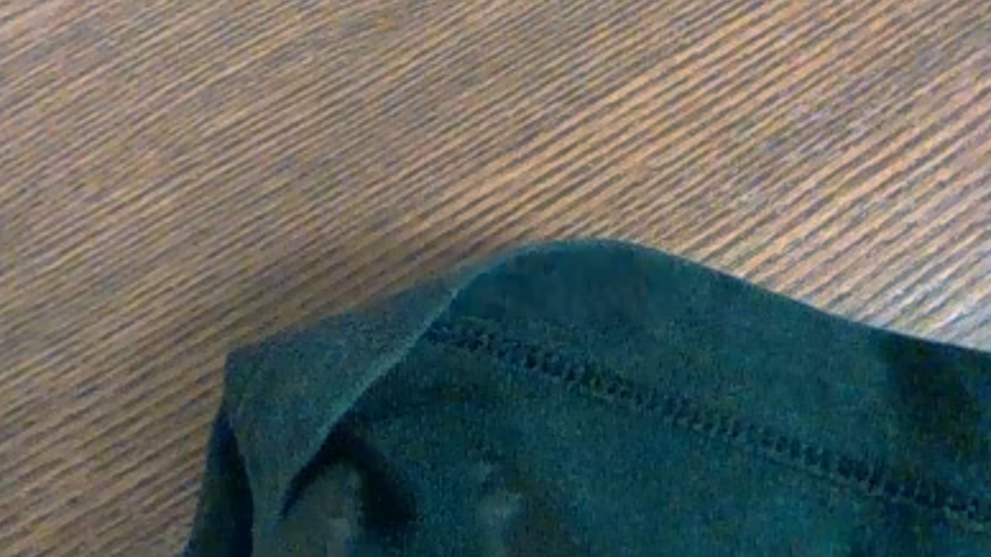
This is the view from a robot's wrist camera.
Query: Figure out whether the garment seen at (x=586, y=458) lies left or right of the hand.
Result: Right
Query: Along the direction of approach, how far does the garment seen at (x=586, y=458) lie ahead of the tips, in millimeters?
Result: 19 mm
